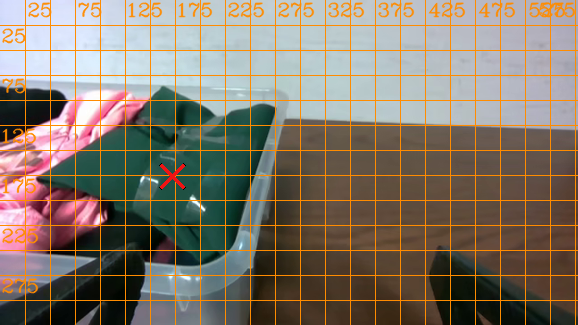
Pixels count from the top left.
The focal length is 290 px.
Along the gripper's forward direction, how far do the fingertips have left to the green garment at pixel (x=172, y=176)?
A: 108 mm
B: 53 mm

A

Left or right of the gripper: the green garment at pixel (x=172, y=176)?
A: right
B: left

B

